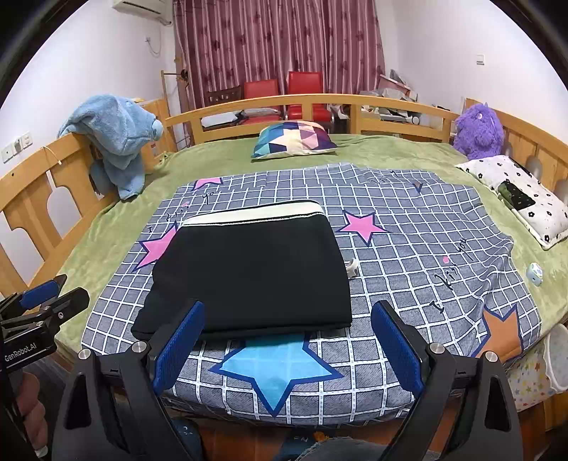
Is the separation between the spot at pixel column 114, row 281 and the camera under 64 cm? -> Yes.
Is the separation between the spot at pixel column 164, row 315 and the camera under 40 cm? -> Yes.
Is the separation between the spot at pixel column 368, row 401 and the camera under 39 cm? -> Yes.
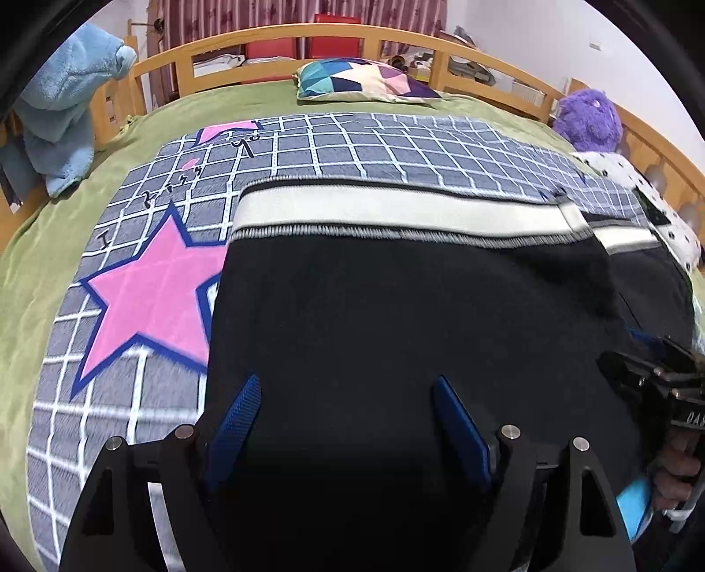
Is the separation between the spot at pixel column 345, row 317 and the camera under 6 cm? -> No.
Is the separation between the spot at pixel column 292, row 163 and the camera under 20 cm? -> No.
Is the separation between the spot at pixel column 350, row 252 and the camera under 8 cm? -> No.
